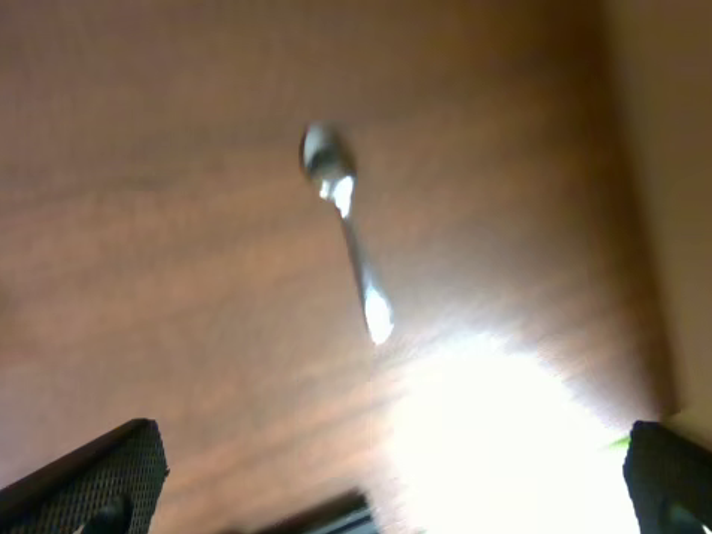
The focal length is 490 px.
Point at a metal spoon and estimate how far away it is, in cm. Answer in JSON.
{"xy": [326, 155], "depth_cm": 40.8}
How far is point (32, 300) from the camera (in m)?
0.371
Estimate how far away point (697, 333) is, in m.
0.481
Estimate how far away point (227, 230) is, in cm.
39.7
